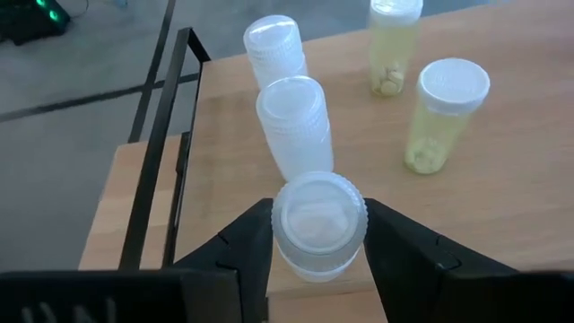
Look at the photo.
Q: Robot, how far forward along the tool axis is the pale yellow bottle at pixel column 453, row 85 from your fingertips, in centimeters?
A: 2.7
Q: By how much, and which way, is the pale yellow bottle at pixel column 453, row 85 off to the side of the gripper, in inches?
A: right by 2.3
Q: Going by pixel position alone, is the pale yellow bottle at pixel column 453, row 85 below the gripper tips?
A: no
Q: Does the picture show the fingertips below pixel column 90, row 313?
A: no
